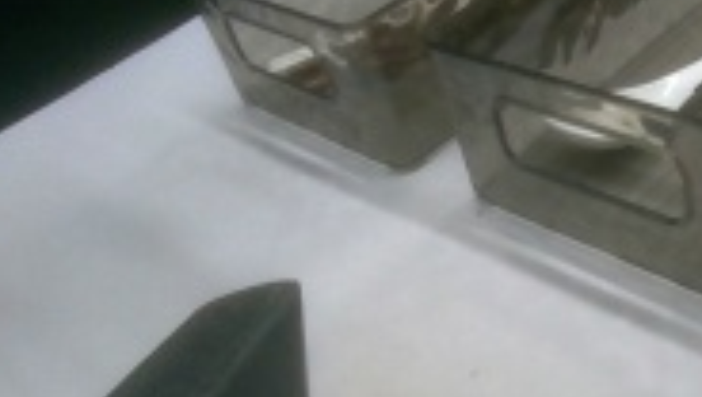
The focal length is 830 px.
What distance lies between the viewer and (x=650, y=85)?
1.167 ft

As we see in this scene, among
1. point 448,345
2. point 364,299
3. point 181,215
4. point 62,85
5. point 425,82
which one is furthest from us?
point 62,85

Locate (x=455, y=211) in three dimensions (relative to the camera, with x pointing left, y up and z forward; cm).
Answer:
(-4.6, -0.6, 35.7)

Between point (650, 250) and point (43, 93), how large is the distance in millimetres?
509

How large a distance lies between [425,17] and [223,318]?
0.296 meters

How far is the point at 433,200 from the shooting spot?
36.9cm

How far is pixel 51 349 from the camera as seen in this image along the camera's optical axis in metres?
0.376

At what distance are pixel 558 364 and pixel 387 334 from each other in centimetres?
6.9

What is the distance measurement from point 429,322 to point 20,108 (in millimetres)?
446

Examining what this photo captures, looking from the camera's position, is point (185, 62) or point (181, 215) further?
point (185, 62)

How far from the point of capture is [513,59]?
1.148 ft

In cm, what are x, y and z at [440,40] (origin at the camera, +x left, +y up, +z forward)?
(-3.5, 6.0, 31.9)

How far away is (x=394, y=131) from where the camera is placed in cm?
37.9

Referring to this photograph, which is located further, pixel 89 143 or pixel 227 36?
pixel 89 143

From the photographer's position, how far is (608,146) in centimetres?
28.9

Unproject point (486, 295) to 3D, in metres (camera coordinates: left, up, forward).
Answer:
(-0.051, -0.037, 0.311)

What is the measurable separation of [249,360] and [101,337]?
30.8 centimetres

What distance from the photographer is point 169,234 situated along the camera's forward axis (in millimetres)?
414

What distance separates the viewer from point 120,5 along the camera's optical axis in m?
0.679

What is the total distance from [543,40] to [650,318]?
141 millimetres

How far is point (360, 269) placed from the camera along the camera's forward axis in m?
0.348

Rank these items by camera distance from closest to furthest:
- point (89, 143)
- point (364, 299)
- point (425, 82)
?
point (364, 299) → point (425, 82) → point (89, 143)

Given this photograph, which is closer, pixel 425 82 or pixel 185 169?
pixel 425 82
